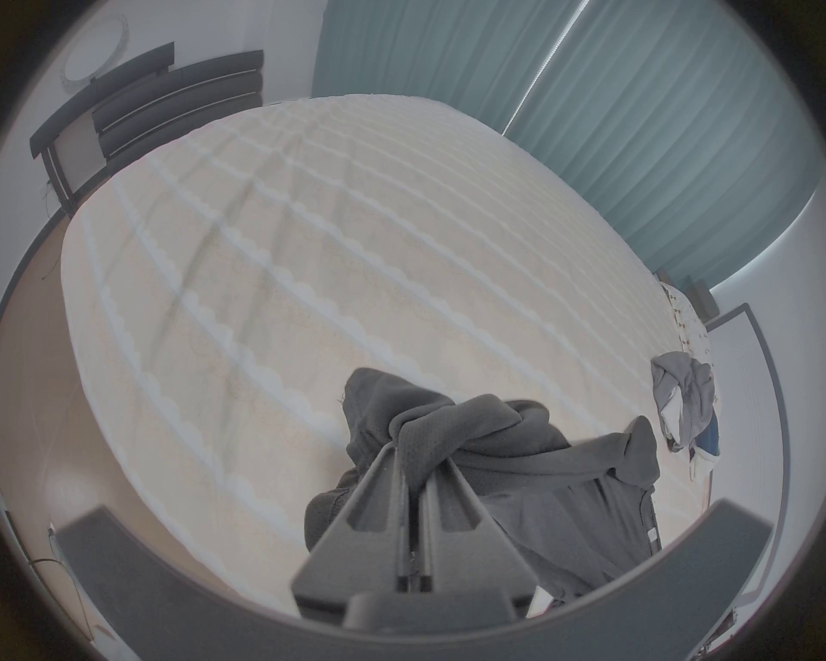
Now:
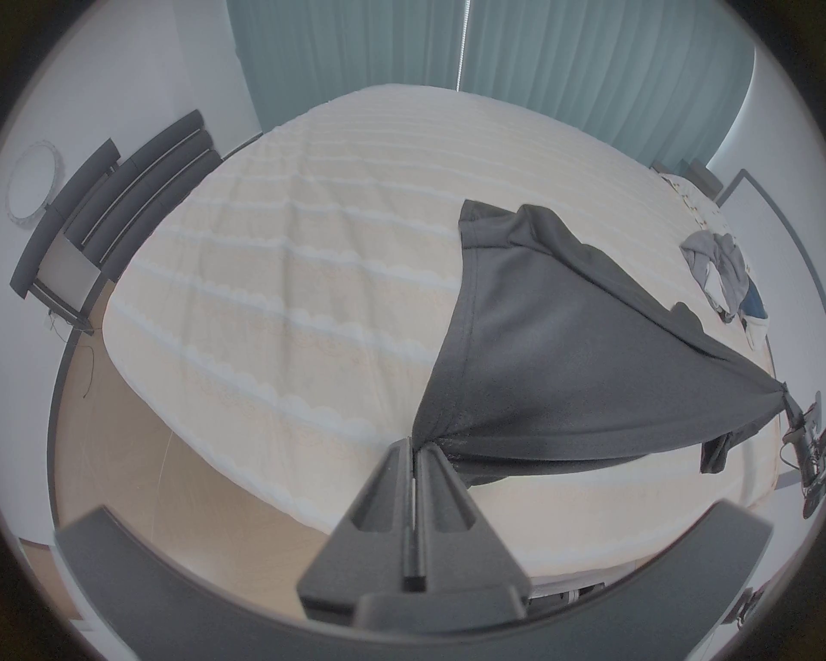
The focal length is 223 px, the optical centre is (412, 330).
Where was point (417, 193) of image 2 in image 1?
[376, 212]
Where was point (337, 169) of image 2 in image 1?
[318, 161]
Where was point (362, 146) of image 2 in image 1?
[360, 147]
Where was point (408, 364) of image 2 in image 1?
[255, 394]
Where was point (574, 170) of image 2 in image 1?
[569, 248]
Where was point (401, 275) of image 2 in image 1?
[299, 295]
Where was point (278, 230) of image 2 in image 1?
[224, 203]
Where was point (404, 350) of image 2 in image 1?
[257, 378]
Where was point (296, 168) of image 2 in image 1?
[285, 145]
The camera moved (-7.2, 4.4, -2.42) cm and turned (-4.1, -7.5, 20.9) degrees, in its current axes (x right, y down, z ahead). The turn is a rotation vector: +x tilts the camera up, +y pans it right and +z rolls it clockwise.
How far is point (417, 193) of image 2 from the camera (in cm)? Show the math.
In image 1: (376, 212)
Lens distortion: too large to triangulate
Depth by eye ≈ 27.9 cm
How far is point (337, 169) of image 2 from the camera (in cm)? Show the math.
In image 1: (318, 161)
Lens distortion: too large to triangulate
Depth by eye ≈ 30.4 cm
